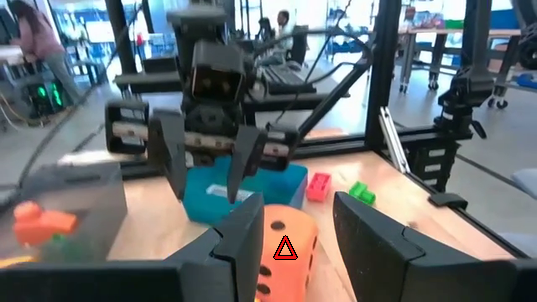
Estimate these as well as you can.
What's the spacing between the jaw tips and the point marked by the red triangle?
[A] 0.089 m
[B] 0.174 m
B

